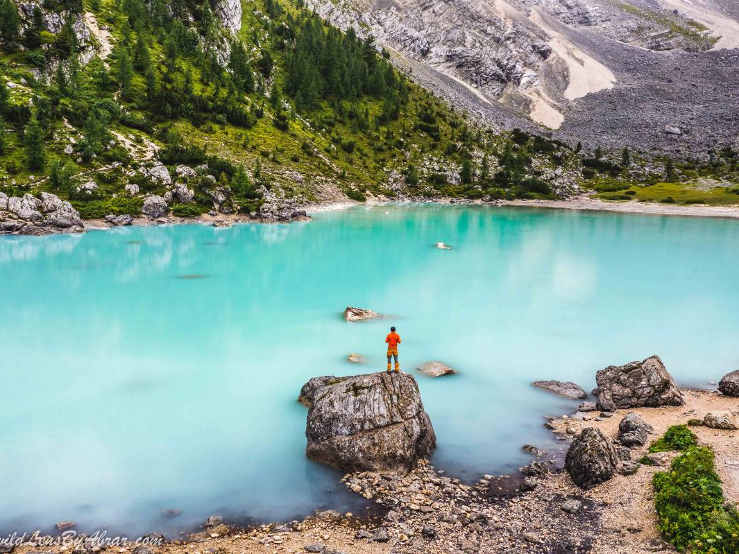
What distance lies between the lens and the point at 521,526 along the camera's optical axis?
1140 centimetres

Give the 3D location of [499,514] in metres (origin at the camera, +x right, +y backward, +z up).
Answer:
(3.25, -11.93, -5.97)

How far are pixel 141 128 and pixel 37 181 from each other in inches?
891

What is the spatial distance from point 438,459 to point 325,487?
12.2 feet

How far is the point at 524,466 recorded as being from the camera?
14.4m

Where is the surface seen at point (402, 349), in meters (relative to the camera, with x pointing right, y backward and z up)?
(1.68, -24.49, -3.76)

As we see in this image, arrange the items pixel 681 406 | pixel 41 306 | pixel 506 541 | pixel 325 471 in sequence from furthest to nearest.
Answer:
pixel 41 306 → pixel 681 406 → pixel 325 471 → pixel 506 541

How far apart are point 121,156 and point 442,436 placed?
6993cm

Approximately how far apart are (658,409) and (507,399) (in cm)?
537

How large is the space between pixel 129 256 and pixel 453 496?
42738mm

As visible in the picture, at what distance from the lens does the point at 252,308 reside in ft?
104

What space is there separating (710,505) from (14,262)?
50579 mm

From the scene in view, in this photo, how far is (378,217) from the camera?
256 feet

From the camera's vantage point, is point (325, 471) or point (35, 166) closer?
point (325, 471)

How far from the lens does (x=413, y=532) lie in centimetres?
1120

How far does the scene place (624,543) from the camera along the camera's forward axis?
10412mm

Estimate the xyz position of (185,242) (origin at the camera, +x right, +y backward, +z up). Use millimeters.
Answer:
(-20907, -53857, 3939)

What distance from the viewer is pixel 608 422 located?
16.8 m

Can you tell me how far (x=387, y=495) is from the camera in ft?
42.2

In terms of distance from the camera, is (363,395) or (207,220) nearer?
(363,395)

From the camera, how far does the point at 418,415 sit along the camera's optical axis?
14889mm

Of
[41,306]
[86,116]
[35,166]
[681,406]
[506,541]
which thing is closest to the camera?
[506,541]

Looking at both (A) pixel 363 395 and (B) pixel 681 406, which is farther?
(B) pixel 681 406
